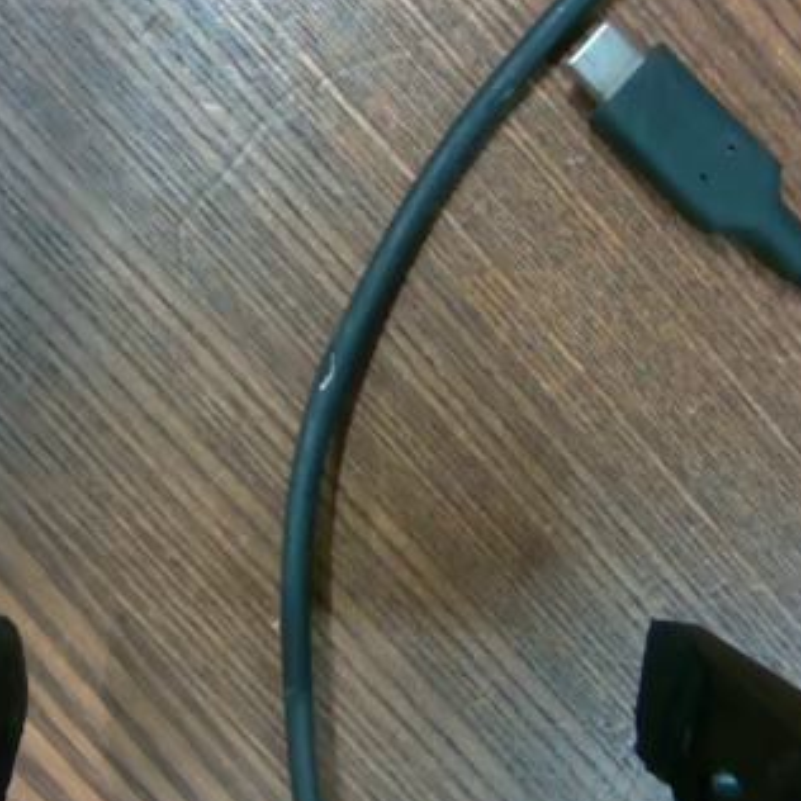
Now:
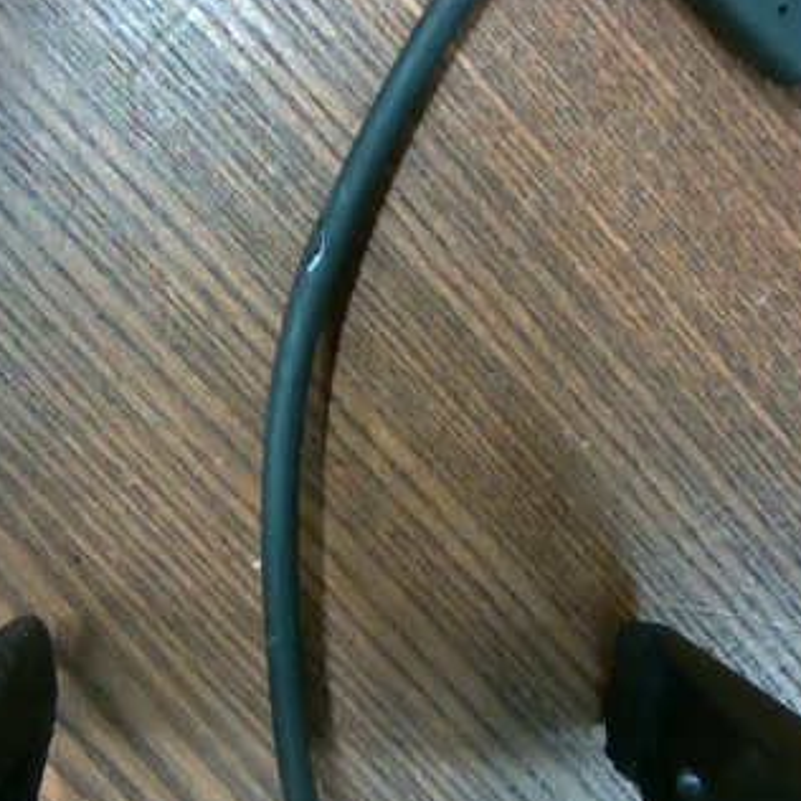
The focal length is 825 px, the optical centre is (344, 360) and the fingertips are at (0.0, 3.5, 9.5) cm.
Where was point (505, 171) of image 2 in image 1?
[482, 304]
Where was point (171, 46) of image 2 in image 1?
[209, 201]
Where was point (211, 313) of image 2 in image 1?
[239, 417]
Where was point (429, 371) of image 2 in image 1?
[419, 466]
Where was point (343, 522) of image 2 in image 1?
[348, 591]
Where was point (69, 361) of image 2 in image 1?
[121, 455]
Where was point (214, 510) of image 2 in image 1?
[239, 580]
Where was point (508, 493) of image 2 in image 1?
[484, 567]
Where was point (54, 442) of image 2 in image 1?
[107, 522]
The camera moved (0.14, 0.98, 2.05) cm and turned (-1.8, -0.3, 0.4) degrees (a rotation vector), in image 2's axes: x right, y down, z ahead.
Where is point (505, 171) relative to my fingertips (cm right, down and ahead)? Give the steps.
Same point in image 1: (482, 304)
Lens distortion: small
With the camera's turn undone = (482, 304) rotated by (1.8, 0.3, -0.4) degrees = (486, 277)
Shift in y = 277 - 171 = 106 px
Pixels from centre = 277 - 360 = -83 px
Depth = (focal length * move down - pixels from centre * move ahead) / shift = (825 * 0.98 - (-83) * 2.05) / 106 = (808.5 - (-170.15)) / 106 = 978.65 / 106 = 9.2 cm
Right of the camera = (x - centre x) * depth / focal length = (505 - 344) * 9.2 / 825 = 1.8 cm
Down from the camera = (y - centre y) * depth / focal length = (171 - 360) * 9.2 / 825 = -2.1 cm
From the fingertips = (right, down, depth) - fingertips = (1.8, -2.1, 9.2) - (0.0, 3.5, 9.5) = (1.8, -5.6, -0.3) cm
Between the fingers? no
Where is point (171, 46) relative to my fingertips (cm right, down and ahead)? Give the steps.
Same point in image 1: (209, 201)
Lens distortion: small
With the camera's turn undone = (209, 201) rotated by (1.8, 0.3, -0.4) degrees = (211, 175)
Shift in y = 175 - 46 = 129 px
Pixels from centre = 175 - 360 = -185 px
Depth = (focal length * move down - pixels from centre * move ahead) / shift = (825 * 0.98 - (-185) * 2.05) / 129 = (808.5 - (-379.25)) / 129 = 1187.75 / 129 = 9.2 cm
Right of the camera = (x - centre x) * depth / focal length = (171 - 344) * 9.2 / 825 = -1.9 cm
Down from the camera = (y - centre y) * depth / focal length = (46 - 360) * 9.2 / 825 = -3.5 cm
From the fingertips = (right, down, depth) - fingertips = (-1.9, -3.5, 9.2) - (0.0, 3.5, 9.5) = (-1.9, -7.0, -0.3) cm
Between the fingers? no
